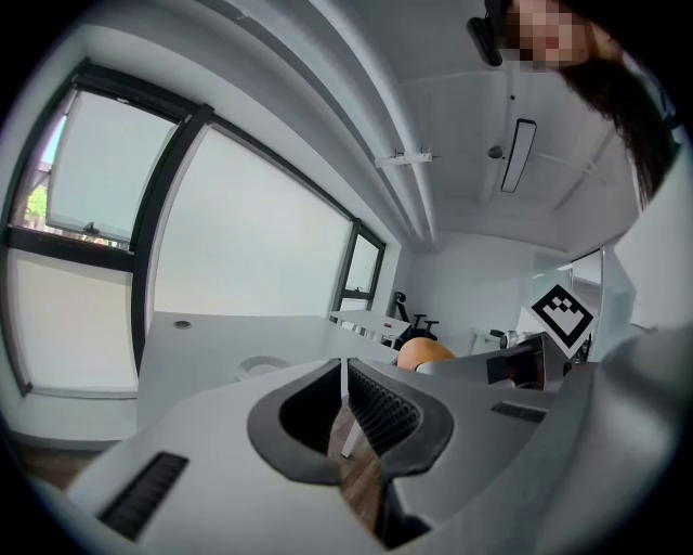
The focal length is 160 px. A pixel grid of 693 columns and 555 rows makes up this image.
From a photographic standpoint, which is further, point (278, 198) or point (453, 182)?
point (453, 182)

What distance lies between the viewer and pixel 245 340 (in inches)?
18.54

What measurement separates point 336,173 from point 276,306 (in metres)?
1.090

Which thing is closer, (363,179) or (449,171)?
(363,179)

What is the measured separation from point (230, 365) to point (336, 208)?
150.5cm

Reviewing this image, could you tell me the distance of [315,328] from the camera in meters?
0.797

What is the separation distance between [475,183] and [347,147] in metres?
2.663

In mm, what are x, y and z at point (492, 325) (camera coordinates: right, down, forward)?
(2503, 841, 2220)

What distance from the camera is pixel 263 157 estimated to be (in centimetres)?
86.5

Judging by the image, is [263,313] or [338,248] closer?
[263,313]

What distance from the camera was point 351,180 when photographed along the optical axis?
45.50 inches

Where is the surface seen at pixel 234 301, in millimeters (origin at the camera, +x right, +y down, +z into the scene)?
(-744, 162, 941)

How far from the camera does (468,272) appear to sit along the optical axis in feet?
8.420

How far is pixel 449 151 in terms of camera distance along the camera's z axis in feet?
5.944

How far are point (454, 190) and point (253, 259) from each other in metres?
3.524

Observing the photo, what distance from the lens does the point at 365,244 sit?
2129 mm

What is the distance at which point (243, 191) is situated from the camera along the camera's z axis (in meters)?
0.843

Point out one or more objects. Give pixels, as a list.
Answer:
- table leg [350, 439]
